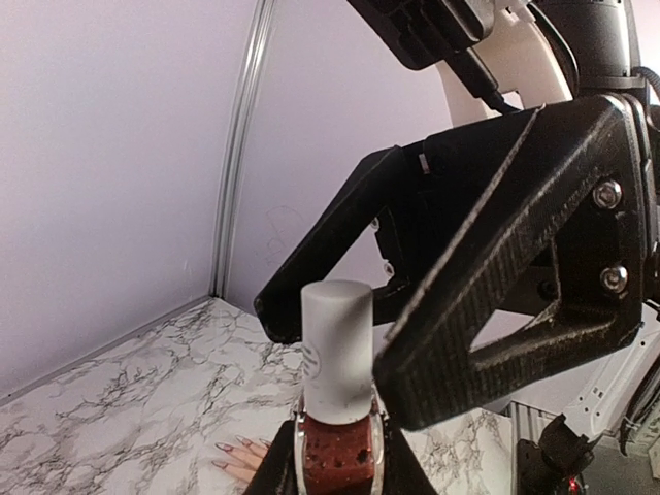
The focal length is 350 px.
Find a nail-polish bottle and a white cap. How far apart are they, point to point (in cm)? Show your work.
Nail-polish bottle: at (337, 442), depth ≈ 7.1 cm
White cap: at (337, 308), depth ≈ 6.9 cm
Offset across the image ≈ 3.2 cm
Depth offset = 7.1 - 6.9 = 0.2 cm
Total distance = √(offset across the image² + depth offset²) = √(3.2² + 0.2²) = 3.2 cm
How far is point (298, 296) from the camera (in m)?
0.103
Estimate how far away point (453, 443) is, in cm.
49.8
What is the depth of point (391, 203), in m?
0.123
